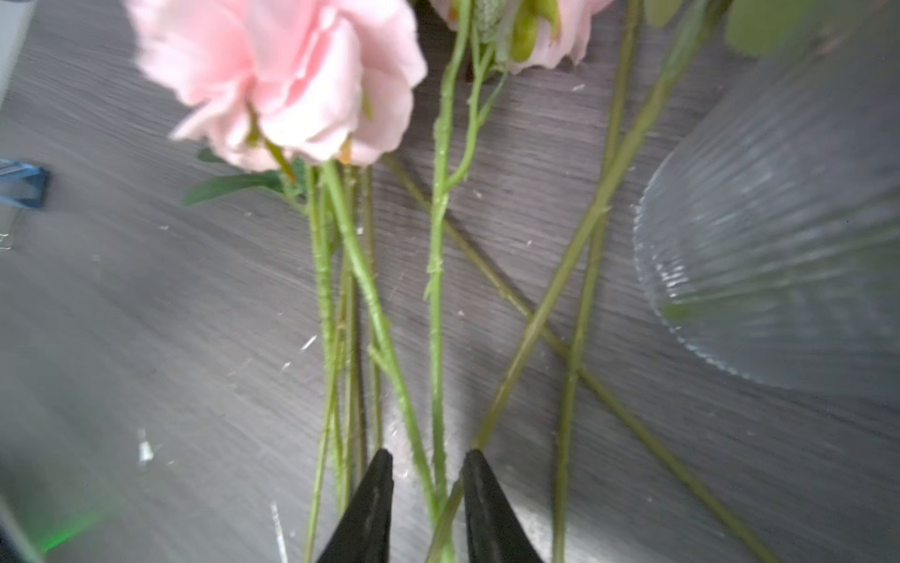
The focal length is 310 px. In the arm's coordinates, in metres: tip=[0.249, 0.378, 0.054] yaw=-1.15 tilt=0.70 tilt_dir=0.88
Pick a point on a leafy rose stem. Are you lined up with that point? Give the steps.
Leafy rose stem: pixel (564, 491)
Going straight down, the gripper lands at: (445, 444)
Gap right in the image ≈ 0.038 m
Gap up in the image ≈ -0.019 m
Image right, in the arm's axes = (cos(yaw), sin(yaw)) = (cos(-1.15), sin(-1.15)) = (0.408, -0.913)
Image up, in the arm's axes = (-sin(yaw), cos(yaw)) = (0.913, 0.408)
Move = gap right * image right + gap up * image up = 0.038 * (0.408, -0.913) + (-0.019) * (0.913, 0.408) = (-0.002, -0.042) m
New position = tip + move = (0.249, 0.378) + (-0.002, -0.042) = (0.247, 0.336) m
Distance to move = sqrt((-0.002)^2 + (-0.042)^2) = 0.042 m
Lined up (within 0.02 m)? 0.042 >= 0.02, so no
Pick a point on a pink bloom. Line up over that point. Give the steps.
Pink bloom: pixel (323, 63)
Going straight down, the gripper lands at: (445, 444)
Gap right in the image ≈ -0.010 m
Gap up in the image ≈ 0.095 m
Image right, in the arm's axes = (cos(yaw), sin(yaw)) = (cos(-1.15), sin(-1.15)) = (0.408, -0.913)
Image up, in the arm's axes = (-sin(yaw), cos(yaw)) = (0.913, 0.408)
Move = gap right * image right + gap up * image up = -0.010 * (0.408, -0.913) + 0.095 * (0.913, 0.408) = (0.083, 0.048) m
New position = tip + move = (0.249, 0.378) + (0.083, 0.048) = (0.332, 0.426) m
Distance to move = sqrt(0.083^2 + 0.048^2) = 0.096 m
Already lined up (within 0.02 m)? 0.096 >= 0.02, so no
